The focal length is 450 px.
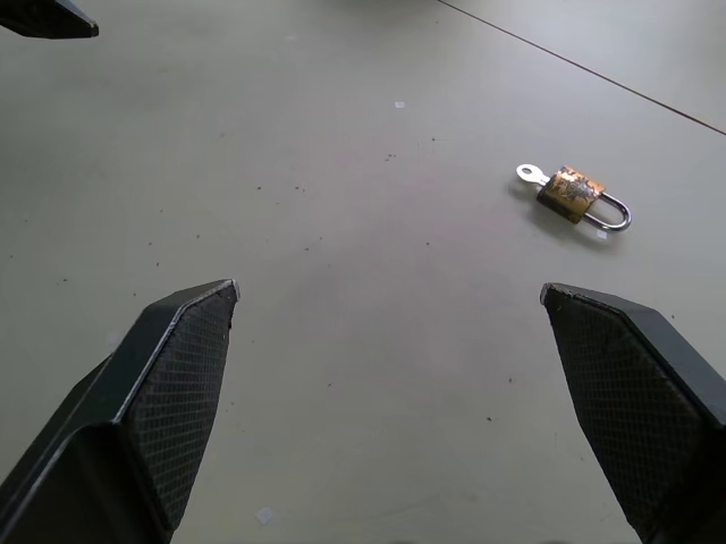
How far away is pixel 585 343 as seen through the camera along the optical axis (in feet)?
0.27

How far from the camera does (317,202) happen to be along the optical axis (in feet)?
0.76

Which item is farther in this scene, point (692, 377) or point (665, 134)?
point (665, 134)

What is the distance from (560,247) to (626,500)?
0.16 meters

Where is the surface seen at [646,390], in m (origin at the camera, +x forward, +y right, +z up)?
(0.066, 0.043, -0.018)

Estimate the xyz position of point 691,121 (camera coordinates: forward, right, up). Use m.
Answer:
(0.251, 0.189, 0.085)

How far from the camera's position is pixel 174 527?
67 mm

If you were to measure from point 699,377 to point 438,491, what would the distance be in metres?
0.09

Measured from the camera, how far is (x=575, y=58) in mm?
289

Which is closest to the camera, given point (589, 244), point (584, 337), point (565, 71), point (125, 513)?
point (125, 513)

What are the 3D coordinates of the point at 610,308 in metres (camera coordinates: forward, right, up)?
(0.076, 0.043, -0.006)

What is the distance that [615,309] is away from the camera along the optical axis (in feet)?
0.25

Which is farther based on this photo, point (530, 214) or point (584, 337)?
point (530, 214)

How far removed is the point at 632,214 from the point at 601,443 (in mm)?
179

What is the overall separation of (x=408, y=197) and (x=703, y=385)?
183mm

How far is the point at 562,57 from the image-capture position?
0.956ft

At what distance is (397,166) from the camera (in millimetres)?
247

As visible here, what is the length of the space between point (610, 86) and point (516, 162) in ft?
0.30

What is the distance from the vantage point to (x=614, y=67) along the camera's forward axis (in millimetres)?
281

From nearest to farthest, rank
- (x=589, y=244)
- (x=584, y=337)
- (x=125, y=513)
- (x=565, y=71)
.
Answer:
(x=125, y=513) < (x=584, y=337) < (x=589, y=244) < (x=565, y=71)

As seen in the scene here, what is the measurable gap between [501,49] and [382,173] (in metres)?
0.14

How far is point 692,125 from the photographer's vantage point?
250 mm

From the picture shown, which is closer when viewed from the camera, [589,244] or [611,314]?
[611,314]
